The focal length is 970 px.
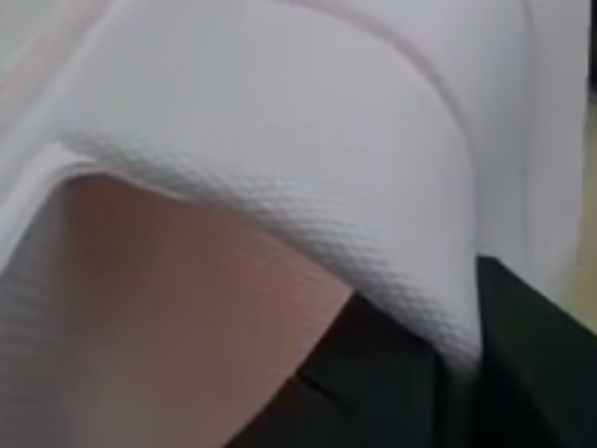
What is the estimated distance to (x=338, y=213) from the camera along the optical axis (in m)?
0.08

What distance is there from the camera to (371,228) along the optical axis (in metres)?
0.08

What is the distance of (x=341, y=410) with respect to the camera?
0.07 metres

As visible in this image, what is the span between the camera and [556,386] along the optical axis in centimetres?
7.3

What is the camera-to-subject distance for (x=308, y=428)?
6.8 centimetres
